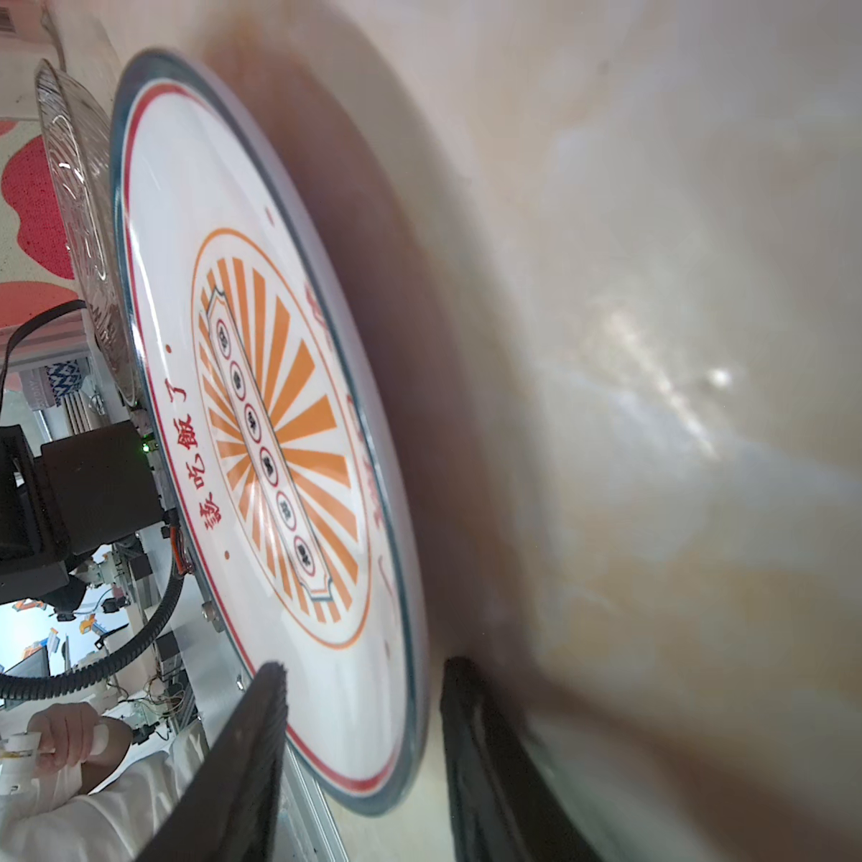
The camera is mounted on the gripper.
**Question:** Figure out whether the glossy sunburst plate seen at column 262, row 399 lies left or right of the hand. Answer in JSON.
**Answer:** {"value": "left"}

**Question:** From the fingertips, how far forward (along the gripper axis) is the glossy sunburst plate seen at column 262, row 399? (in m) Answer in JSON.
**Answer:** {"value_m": 0.058}

